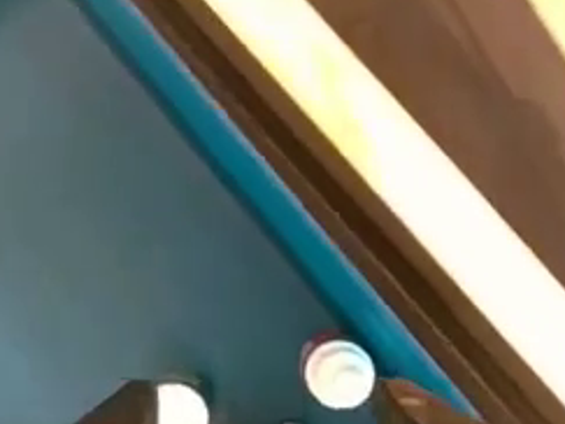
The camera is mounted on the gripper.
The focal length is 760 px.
- the white cap at (338, 362) breadth (centimetres): 1.8
